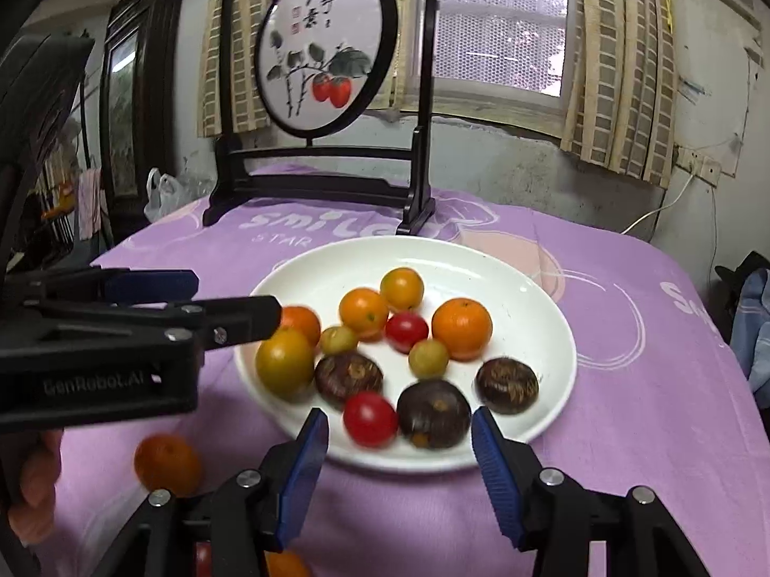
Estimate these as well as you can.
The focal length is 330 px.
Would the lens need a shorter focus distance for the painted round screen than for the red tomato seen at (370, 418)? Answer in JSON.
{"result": "no"}
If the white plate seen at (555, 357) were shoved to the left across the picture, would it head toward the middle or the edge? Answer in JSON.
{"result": "the middle"}
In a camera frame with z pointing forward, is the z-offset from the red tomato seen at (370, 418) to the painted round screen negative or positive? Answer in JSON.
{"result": "positive"}
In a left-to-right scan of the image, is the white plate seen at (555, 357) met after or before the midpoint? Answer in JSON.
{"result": "after"}
